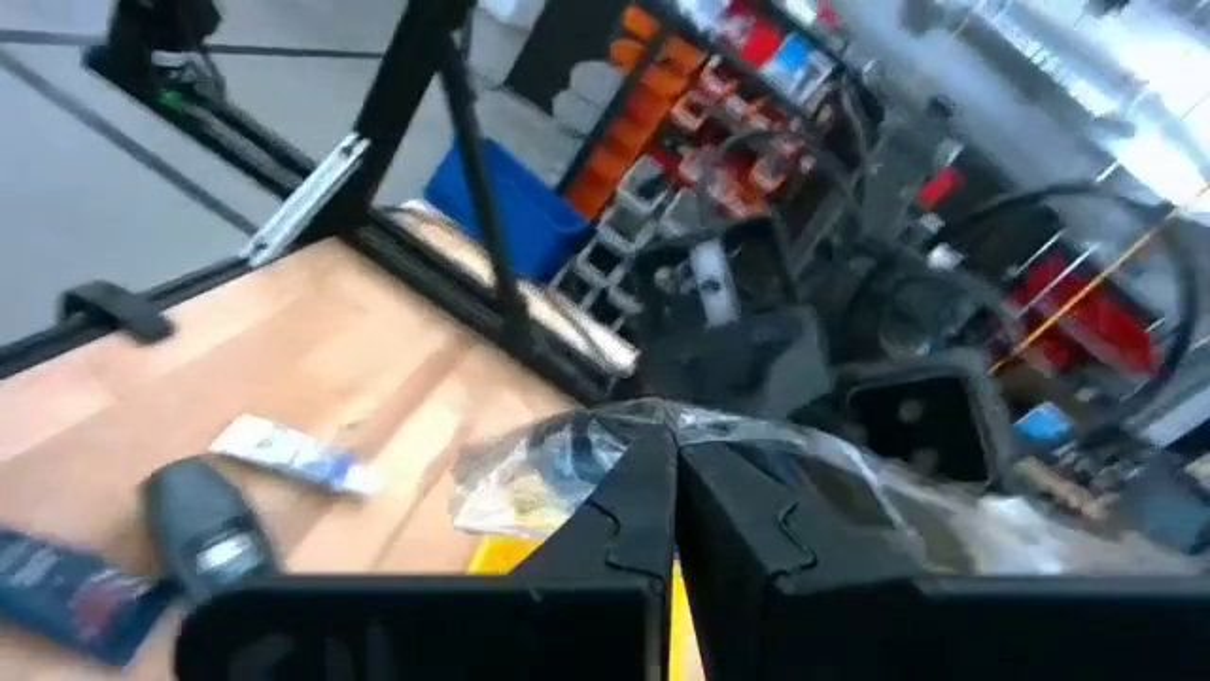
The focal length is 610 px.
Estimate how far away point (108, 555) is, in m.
0.304
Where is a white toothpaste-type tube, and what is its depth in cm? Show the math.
Position in the image: (258, 441)
Edge pixels: (224, 430), (378, 481)
Size in pixels = sqrt((378 - 224)**2 + (481 - 430)**2) = 162 px
True size ~ 10.0 cm
Distance from the camera = focal length * true size / size in pixels = 610 * 10.0 / 162 = 37.7 cm
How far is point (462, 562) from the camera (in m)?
0.422
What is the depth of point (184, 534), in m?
0.296
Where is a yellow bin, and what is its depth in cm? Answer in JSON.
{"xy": [501, 551], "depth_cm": 38.7}
